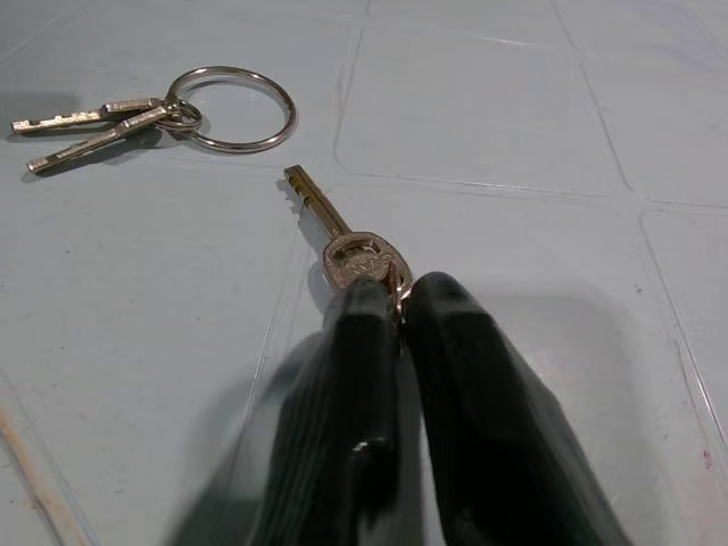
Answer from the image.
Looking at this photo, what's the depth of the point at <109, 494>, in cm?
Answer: From the viewpoint of this photo, the point at <109, 494> is 8.3 cm away.
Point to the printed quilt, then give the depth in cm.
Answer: I don't see a printed quilt.
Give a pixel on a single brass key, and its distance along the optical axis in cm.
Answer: <342, 233>, 12.2 cm
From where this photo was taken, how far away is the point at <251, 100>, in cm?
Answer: The camera sees the point at <251, 100> at a depth of 15.9 cm.
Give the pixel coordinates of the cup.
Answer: I don't see any cup in this image.
